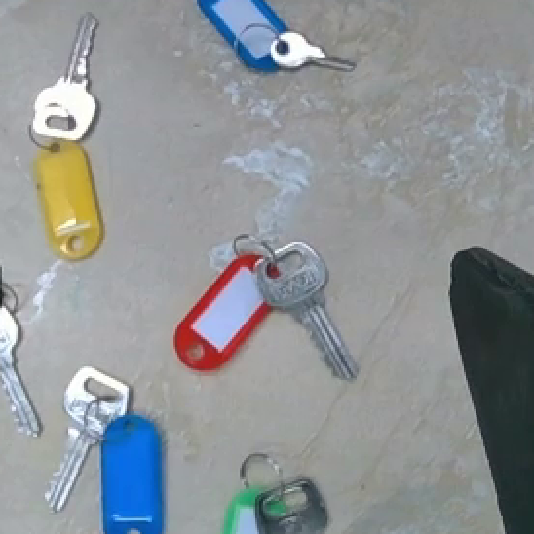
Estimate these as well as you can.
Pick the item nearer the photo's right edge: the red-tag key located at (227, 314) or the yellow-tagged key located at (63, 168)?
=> the red-tag key
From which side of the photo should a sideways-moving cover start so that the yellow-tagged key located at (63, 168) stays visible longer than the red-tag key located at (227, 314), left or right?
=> right
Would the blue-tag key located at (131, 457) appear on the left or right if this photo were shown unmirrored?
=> left
